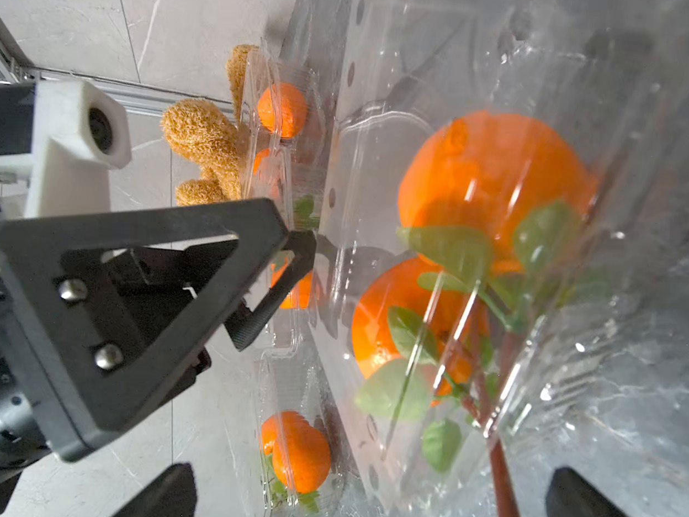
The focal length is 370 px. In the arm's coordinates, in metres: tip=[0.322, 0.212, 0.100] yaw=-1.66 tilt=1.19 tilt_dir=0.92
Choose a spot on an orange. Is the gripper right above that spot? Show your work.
Orange: at (290, 108)
Going straight down, the gripper lands at: (602, 431)
Error right in the picture ≈ -0.327 m
Error up in the picture ≈ 0.239 m
Picture right, in the arm's axes = (cos(yaw), sin(yaw)) = (cos(-1.66), sin(-1.66)) = (-0.089, -0.996)
Picture up, in the arm's axes = (-sin(yaw), cos(yaw)) = (0.996, -0.089)
Move = error right * picture right + error up * picture up = -0.327 * (-0.089, -0.996) + 0.239 * (0.996, -0.089) = (0.267, 0.304) m
New position = tip + move = (0.322, 0.212) + (0.267, 0.304) = (0.589, 0.516) m
Distance to move = sqrt(0.267^2 + 0.304^2) = 0.405 m
Lined up (within 0.02 m)? 0.405 >= 0.02, so no
